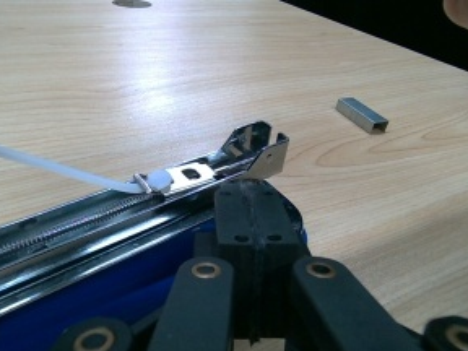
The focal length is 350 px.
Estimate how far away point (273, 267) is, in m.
0.076
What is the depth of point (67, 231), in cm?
8.1
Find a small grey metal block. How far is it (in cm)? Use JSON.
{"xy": [358, 112], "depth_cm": 22.5}
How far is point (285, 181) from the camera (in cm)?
17.1
